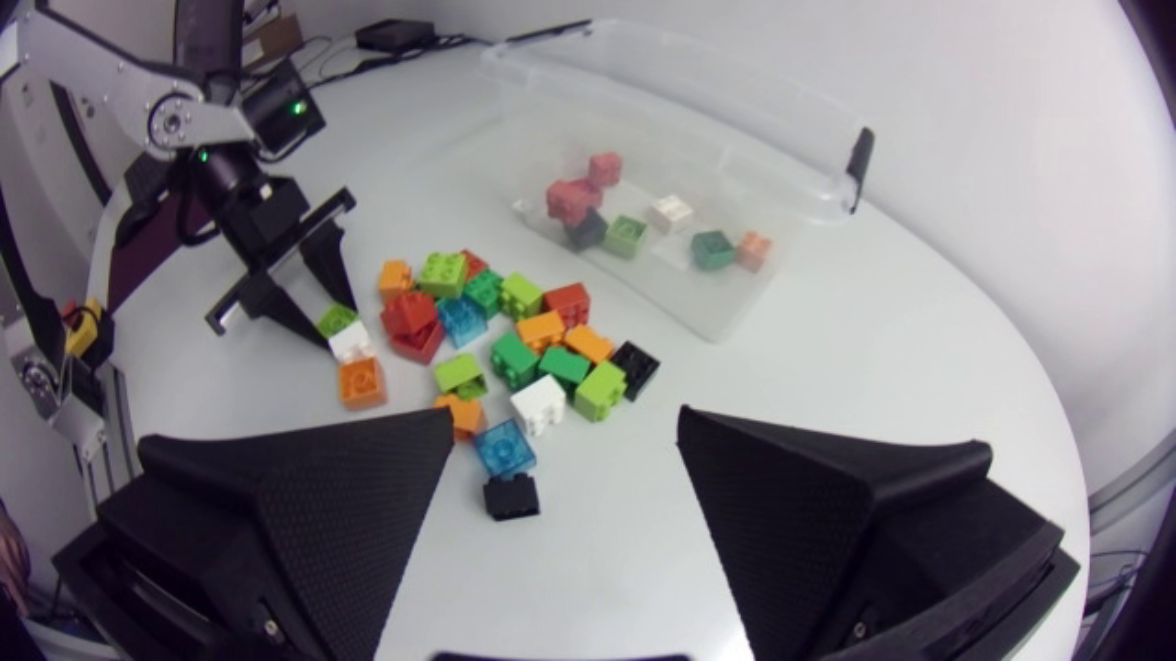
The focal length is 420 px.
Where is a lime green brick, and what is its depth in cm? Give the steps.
Position in the image: (443, 274)
Opposite edges: (420, 273), (466, 277)
Apparent size = sqrt((466 - 420)^2 + (277 - 273)^2) = 46 px
Real size ≈ 3.7 cm
Depth = focal length * real size / apparent size = 420 * 3.7 / 46 = 33.8 cm
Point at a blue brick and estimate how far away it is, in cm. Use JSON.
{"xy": [504, 450], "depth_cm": 25.7}
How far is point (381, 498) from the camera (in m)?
0.067
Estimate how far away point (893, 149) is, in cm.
42.6
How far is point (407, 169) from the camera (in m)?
0.477
